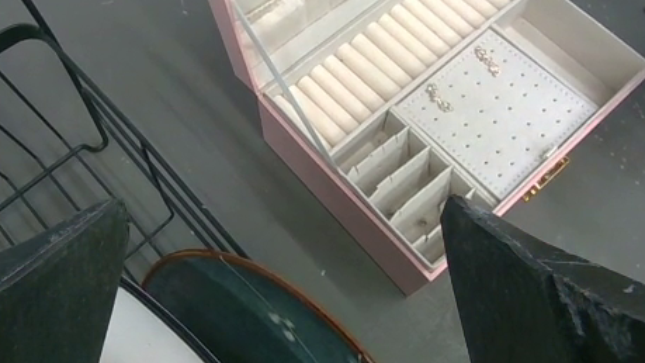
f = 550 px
Prompt: A stop to keep the gold clasp at pixel (538,186) from being shoved away by the gripper should go on which side of the gold clasp at pixel (538,186), left or right, in the camera's view?
[1] right
[2] left
Response: 1

Prompt: If the gripper and the gold clasp at pixel (538,186) were listed in the camera's left-to-right order, would the gold clasp at pixel (538,186) come first?
[1] yes
[2] no
Response: 2

